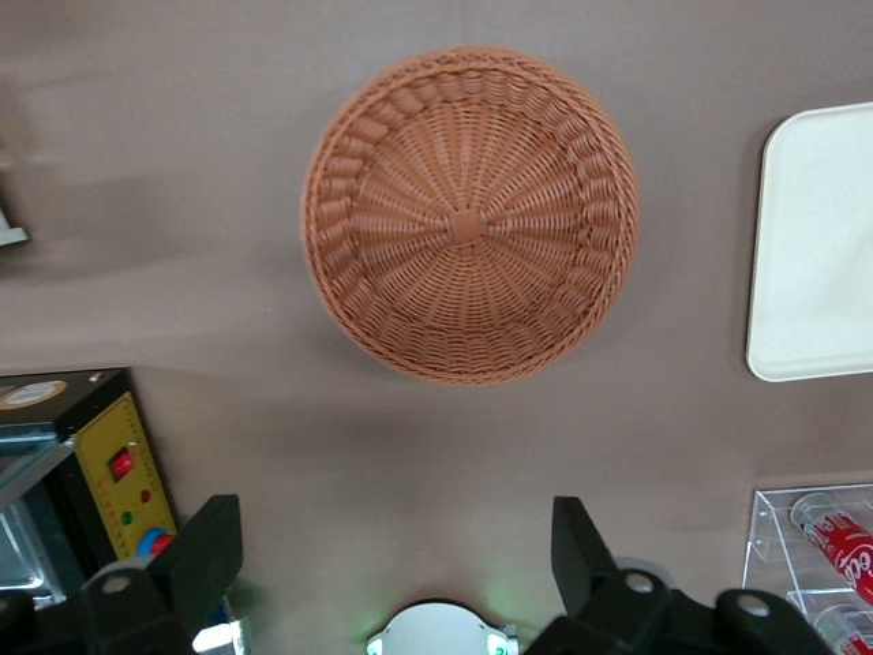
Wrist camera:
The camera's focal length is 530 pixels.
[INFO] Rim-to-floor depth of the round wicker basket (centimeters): 4.6
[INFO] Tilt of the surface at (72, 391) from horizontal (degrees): 89
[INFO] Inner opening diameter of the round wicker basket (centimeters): 27.2
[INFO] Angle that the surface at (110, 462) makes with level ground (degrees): 89
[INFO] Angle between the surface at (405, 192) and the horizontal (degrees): 2
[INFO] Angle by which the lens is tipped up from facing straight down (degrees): 21
